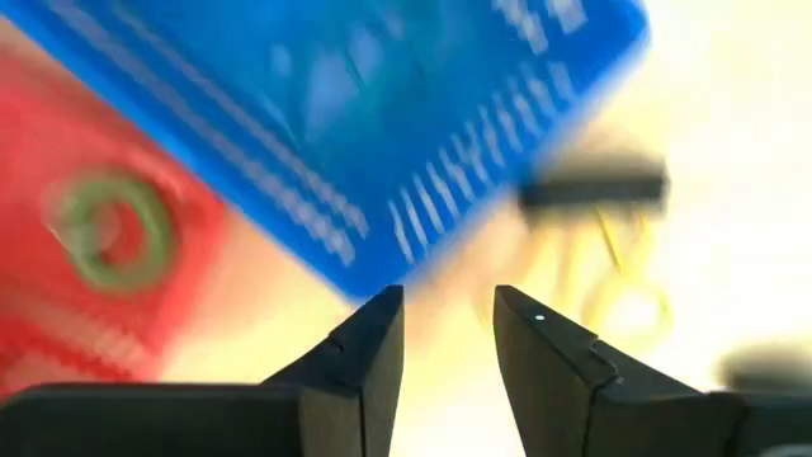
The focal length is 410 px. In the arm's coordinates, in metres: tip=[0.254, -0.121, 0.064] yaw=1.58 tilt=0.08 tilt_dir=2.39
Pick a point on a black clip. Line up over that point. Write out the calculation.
Black clip: at (594, 191)
Going straight down, the gripper lands at: (423, 229)
Error right in the picture ~ 0.068 m
Error up in the picture ~ 0.018 m
Picture right, in the arm's axes = (cos(yaw), sin(yaw)) = (cos(1.58), sin(1.58)) = (-0.009, 1.000)
Picture up, in the arm's axes = (-sin(yaw), cos(yaw)) = (-1.000, -0.009)
Move = error right * picture right + error up * picture up = 0.068 * (-0.009, 1.000) + 0.018 * (-1.000, -0.009) = (-0.019, 0.068) m
New position = tip + move = (0.254, -0.121) + (-0.019, 0.068) = (0.235, -0.053) m
Distance to move = sqrt((-0.019)**2 + 0.068**2) = 0.071 m
Lined up already (within 0.02 m)? 0.071 >= 0.02, so no
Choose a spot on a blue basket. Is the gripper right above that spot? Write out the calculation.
Blue basket: at (379, 114)
Going straight down, the gripper lands at: (423, 229)
Error right in the picture ~ -0.018 m
Error up in the picture ~ 0.047 m
Picture right, in the arm's axes = (cos(yaw), sin(yaw)) = (cos(1.58), sin(1.58)) = (-0.009, 1.000)
Picture up, in the arm's axes = (-sin(yaw), cos(yaw)) = (-1.000, -0.009)
Move = error right * picture right + error up * picture up = -0.018 * (-0.009, 1.000) + 0.047 * (-1.000, -0.009) = (-0.047, -0.018) m
New position = tip + move = (0.254, -0.121) + (-0.047, -0.018) = (0.207, -0.139) m
Distance to move = sqrt((-0.047)**2 + (-0.018)**2) = 0.050 m
Lined up (within 0.02 m)? 0.050 >= 0.02, so no
